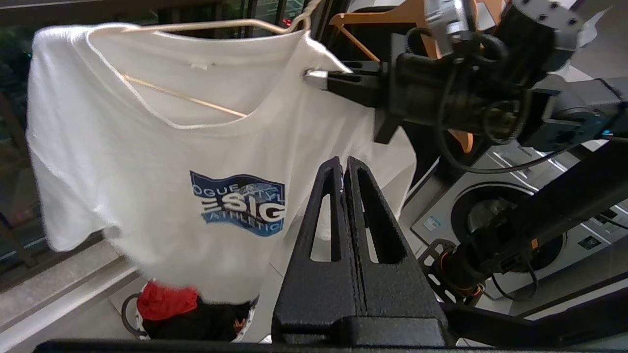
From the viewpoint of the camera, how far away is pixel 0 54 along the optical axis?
0.600 metres

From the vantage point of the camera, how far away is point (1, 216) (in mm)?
813

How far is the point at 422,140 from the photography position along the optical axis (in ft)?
3.320

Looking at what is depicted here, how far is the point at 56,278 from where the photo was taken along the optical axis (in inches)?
40.45

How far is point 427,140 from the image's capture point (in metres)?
0.997

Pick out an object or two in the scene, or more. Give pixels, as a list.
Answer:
- laundry basket (190,319)
- washing machine (490,210)

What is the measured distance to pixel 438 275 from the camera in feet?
2.275
